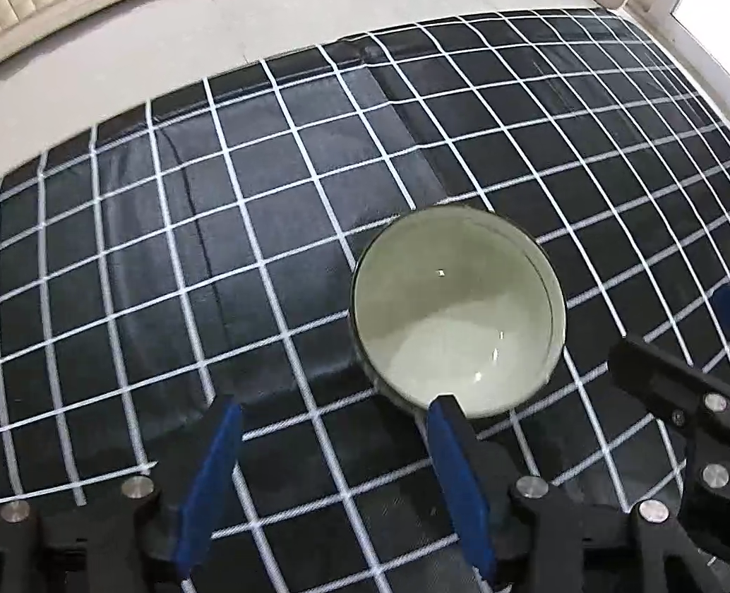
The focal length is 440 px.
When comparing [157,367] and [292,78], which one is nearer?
[157,367]

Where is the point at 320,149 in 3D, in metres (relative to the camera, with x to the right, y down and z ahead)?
(-0.030, -0.102, 0.287)

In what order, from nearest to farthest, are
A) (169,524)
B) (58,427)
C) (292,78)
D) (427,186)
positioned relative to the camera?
(169,524)
(58,427)
(427,186)
(292,78)

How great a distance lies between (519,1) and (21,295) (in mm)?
1525

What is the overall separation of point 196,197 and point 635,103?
414mm

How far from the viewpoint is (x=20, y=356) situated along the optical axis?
22.0 centimetres

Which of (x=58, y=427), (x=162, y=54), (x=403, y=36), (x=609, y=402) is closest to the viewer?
(x=58, y=427)

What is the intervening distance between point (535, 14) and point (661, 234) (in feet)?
0.922

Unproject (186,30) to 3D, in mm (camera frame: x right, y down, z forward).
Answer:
(-480, -736, 953)

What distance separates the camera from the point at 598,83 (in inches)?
13.56

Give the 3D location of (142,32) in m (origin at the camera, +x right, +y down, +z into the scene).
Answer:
(-0.626, -0.764, 0.950)

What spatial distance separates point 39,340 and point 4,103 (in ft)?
3.955

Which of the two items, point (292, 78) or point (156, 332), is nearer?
point (156, 332)

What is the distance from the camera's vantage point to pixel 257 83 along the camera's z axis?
1.010ft

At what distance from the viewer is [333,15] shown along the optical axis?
3.283ft

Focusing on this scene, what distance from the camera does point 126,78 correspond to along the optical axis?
0.880 m

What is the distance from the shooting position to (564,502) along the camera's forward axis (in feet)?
0.231

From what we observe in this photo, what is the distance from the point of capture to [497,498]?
0.250 ft

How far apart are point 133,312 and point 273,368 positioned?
0.314 ft

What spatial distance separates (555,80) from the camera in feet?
1.107

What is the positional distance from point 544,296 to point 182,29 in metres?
1.206

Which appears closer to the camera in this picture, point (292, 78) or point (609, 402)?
point (609, 402)

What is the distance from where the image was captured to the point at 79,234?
25.3 cm
